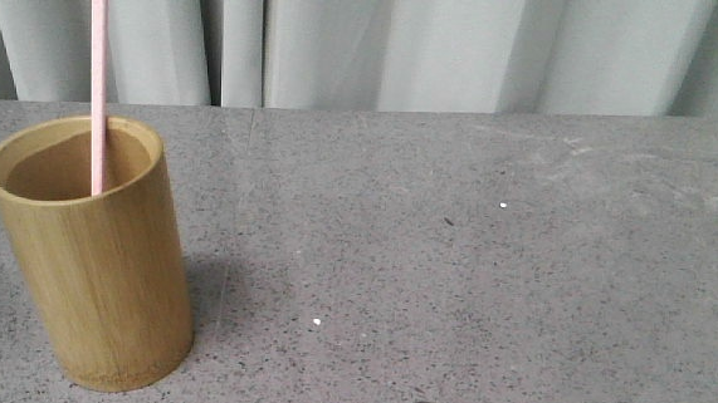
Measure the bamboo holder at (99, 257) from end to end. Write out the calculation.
Real size ≈ 14.7 cm
Edges: (58, 119), (156, 379)
Size in pixels = √((156 - 58)² + (379 - 119)²) = 278 px
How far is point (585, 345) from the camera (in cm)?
39.1
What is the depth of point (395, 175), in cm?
53.4
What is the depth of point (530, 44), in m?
0.597
